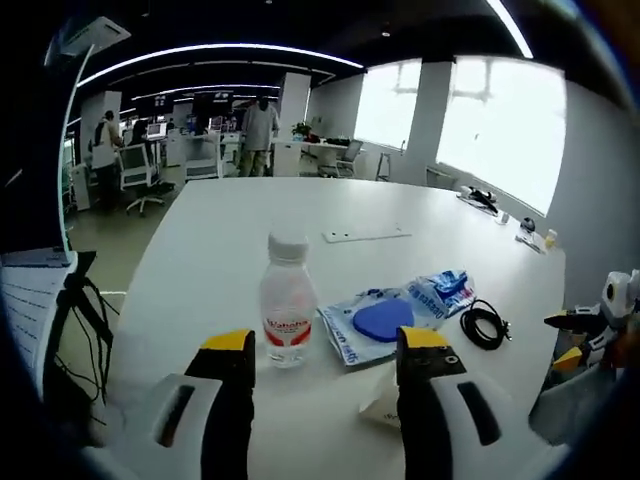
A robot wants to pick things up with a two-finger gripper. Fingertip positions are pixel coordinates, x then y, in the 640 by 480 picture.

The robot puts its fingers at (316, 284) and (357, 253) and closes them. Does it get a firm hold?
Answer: No

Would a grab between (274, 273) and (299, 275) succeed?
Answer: No

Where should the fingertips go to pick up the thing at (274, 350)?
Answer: [[253, 272], [320, 276]]

